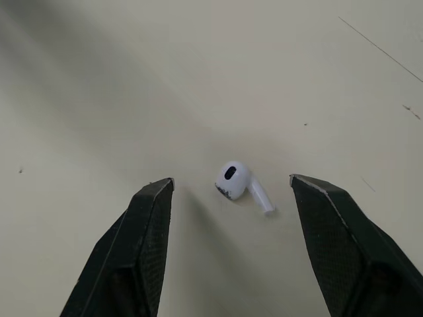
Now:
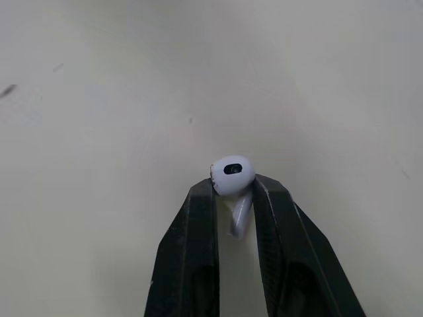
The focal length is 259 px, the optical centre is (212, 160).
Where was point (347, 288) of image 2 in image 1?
on the gripper
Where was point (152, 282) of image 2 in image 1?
on the gripper
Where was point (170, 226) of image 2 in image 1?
on the gripper
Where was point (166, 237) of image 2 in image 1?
on the gripper
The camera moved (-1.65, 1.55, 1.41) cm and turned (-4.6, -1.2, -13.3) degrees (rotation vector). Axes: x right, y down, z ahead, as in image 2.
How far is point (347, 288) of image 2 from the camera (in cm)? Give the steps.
In image 1: it moves with the camera, so can't triangulate
Depth by eye ≈ 5.7 cm
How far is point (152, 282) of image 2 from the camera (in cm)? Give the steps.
In image 1: it moves with the camera, so can't triangulate
Depth by eye ≈ 5.9 cm
